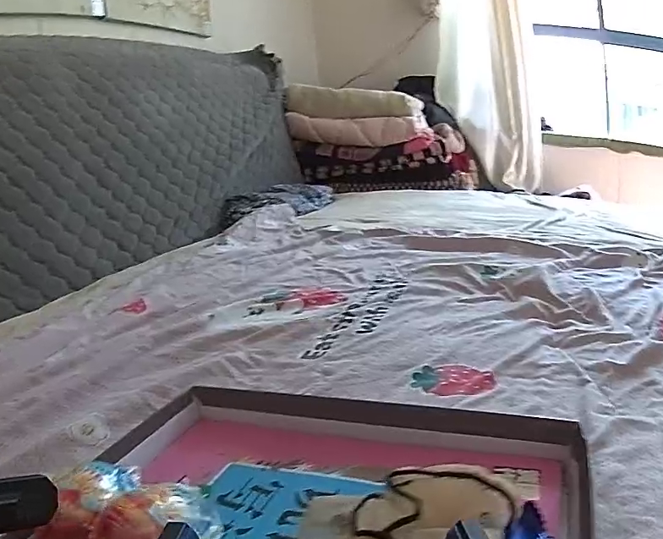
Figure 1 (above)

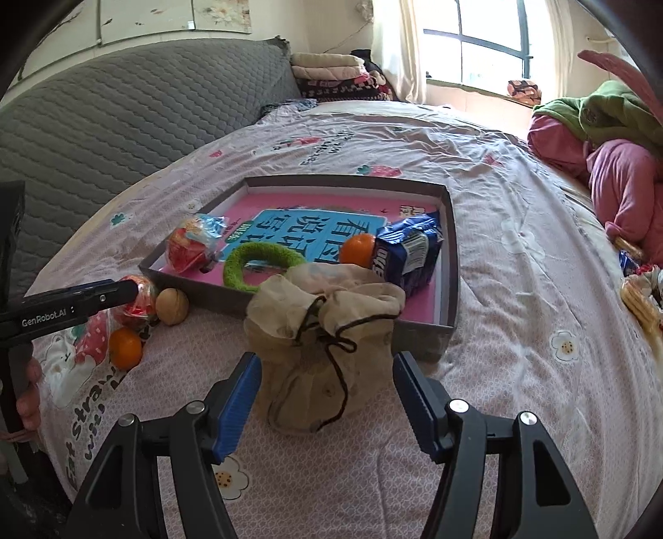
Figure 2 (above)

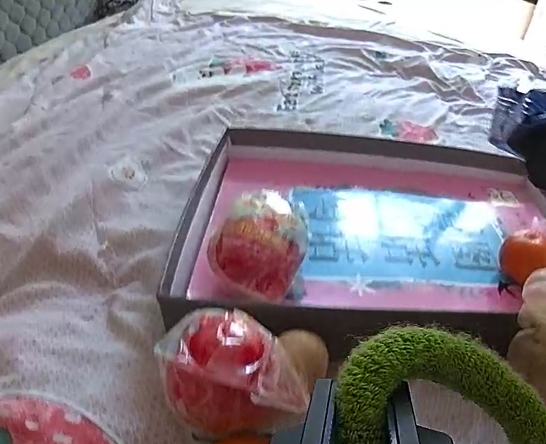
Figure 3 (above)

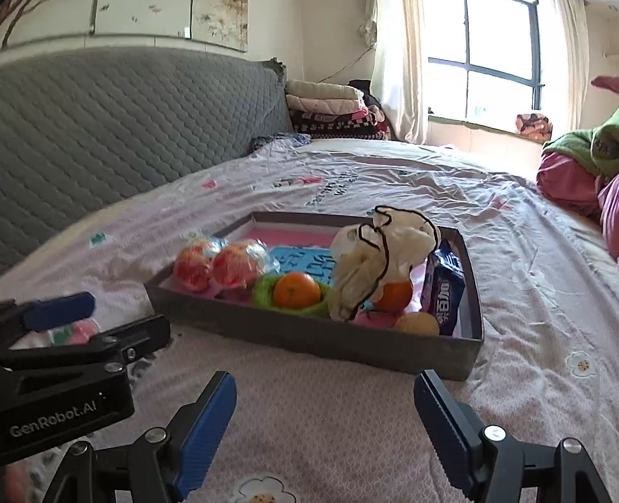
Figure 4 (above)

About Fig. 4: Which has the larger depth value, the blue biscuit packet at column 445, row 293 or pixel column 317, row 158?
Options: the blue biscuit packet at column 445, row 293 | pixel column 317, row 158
pixel column 317, row 158
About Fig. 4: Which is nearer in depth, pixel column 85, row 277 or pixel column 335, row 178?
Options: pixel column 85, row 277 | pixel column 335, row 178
pixel column 85, row 277
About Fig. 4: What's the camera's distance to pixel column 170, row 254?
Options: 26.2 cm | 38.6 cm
38.6 cm
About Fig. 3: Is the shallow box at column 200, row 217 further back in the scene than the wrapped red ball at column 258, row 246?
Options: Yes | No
Yes
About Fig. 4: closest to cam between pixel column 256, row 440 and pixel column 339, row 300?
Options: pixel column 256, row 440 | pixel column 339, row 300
pixel column 256, row 440
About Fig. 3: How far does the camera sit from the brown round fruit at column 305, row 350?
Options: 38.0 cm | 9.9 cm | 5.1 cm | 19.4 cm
19.4 cm
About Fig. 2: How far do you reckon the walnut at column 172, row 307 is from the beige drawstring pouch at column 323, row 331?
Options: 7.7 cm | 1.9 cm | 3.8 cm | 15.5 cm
15.5 cm
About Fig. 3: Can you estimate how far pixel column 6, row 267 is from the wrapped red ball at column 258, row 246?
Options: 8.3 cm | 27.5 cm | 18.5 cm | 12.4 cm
18.5 cm
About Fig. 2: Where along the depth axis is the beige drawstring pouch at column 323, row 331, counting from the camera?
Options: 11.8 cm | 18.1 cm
11.8 cm
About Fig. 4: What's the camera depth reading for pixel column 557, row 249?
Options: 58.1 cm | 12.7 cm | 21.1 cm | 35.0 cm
35.0 cm
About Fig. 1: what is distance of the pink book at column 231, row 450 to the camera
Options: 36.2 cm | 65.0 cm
36.2 cm
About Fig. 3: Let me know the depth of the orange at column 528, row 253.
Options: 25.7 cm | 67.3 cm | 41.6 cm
25.7 cm
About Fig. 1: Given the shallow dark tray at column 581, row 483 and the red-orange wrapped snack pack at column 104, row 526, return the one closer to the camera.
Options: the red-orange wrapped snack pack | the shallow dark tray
the red-orange wrapped snack pack
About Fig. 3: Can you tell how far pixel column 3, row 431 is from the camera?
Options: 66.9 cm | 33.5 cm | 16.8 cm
16.8 cm
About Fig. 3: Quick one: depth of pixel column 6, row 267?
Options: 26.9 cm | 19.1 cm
26.9 cm
